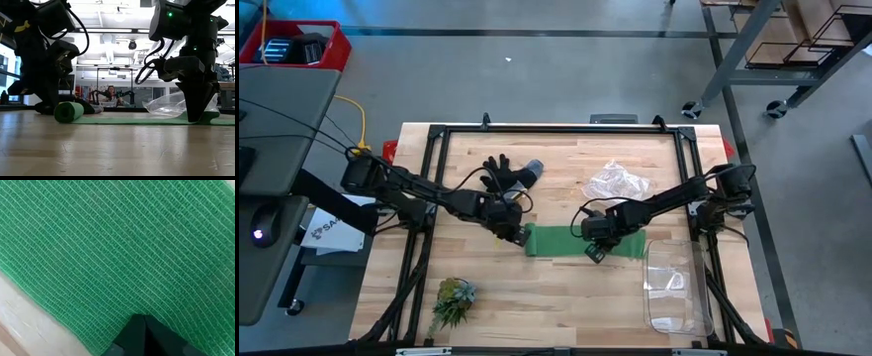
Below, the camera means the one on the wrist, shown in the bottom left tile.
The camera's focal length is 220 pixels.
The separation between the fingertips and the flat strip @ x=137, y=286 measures 2 cm.
